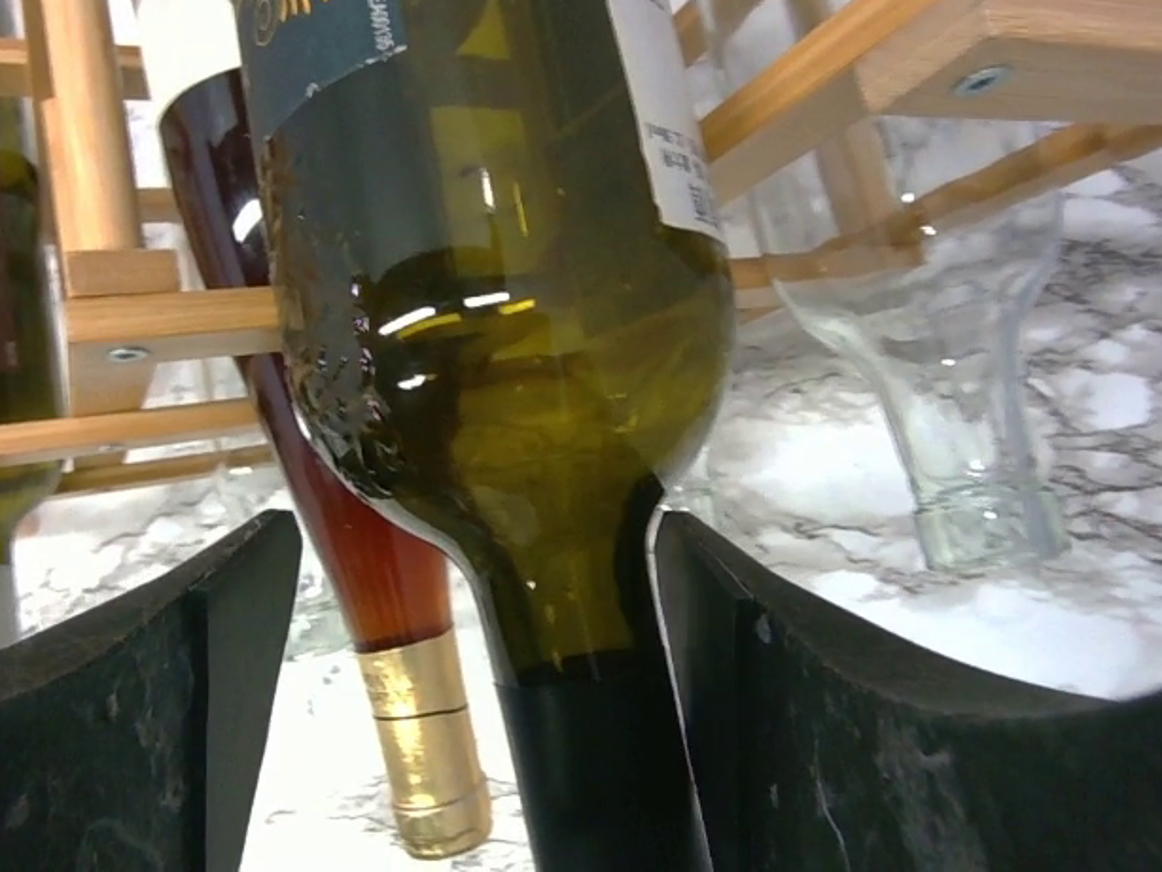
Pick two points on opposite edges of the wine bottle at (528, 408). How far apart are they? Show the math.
Actual size ≈ 6.3 cm
Edges: (313, 440), (723, 380)
Size in the image = sqrt((723 - 313)^2 + (440 - 380)^2) = 414 px
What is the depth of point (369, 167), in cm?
11.0
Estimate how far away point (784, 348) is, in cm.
33.4
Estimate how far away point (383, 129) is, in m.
0.109
